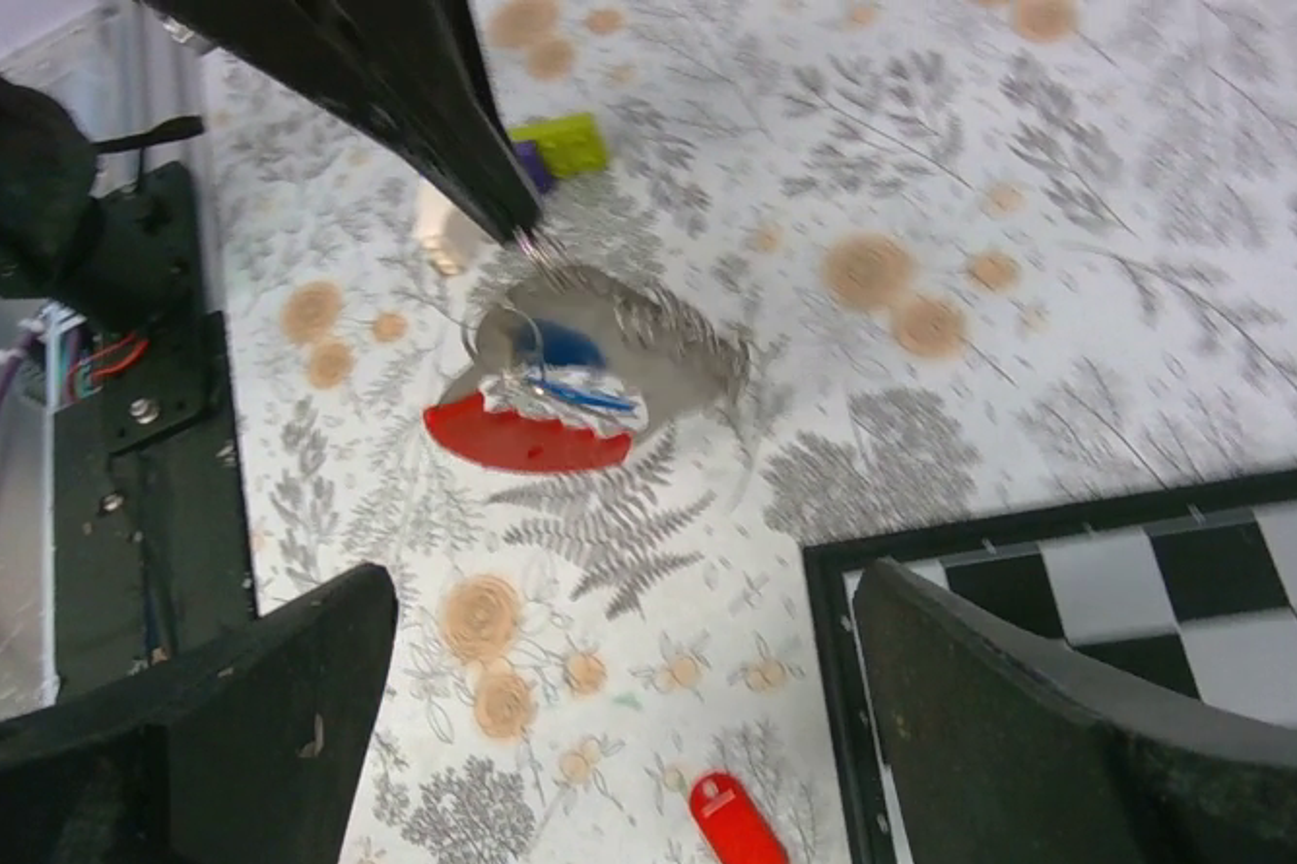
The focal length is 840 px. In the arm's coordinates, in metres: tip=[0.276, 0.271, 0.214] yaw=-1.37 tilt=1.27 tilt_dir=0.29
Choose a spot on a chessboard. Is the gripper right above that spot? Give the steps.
Chessboard: pixel (1241, 587)
Going straight down, the gripper lands at: (773, 706)
Error right in the picture ≈ 0.165 m
Error up in the picture ≈ 0.031 m
Picture right, in the arm's axes = (cos(yaw), sin(yaw)) = (cos(-1.37), sin(-1.37)) = (0.199, -0.980)
Picture up, in the arm's axes = (-sin(yaw), cos(yaw)) = (0.980, 0.199)
Move = error right * picture right + error up * picture up = 0.165 * (0.199, -0.980) + 0.031 * (0.980, 0.199) = (0.063, -0.156) m
New position = tip + move = (0.276, 0.271) + (0.063, -0.156) = (0.339, 0.115) m
Length of the move = sqrt(0.063^2 + (-0.156)^2) = 0.168 m
Lined up (within 0.02 m)? 0.168 >= 0.02, so no
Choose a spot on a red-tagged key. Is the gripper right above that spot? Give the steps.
Red-tagged key: pixel (732, 824)
Going straight down, the gripper lands at: (773, 706)
Error right in the picture ≈ -0.017 m
Error up in the picture ≈ -0.043 m
Picture right, in the arm's axes = (cos(yaw), sin(yaw)) = (cos(-1.37), sin(-1.37)) = (0.199, -0.980)
Picture up, in the arm's axes = (-sin(yaw), cos(yaw)) = (0.980, 0.199)
Move = error right * picture right + error up * picture up = -0.017 * (0.199, -0.980) + (-0.043) * (0.980, 0.199) = (-0.046, 0.008) m
New position = tip + move = (0.276, 0.271) + (-0.046, 0.008) = (0.230, 0.279) m
Length of the move = sqrt((-0.046)^2 + 0.008^2) = 0.047 m
Lined up (within 0.02 m)? 0.047 >= 0.02, so no
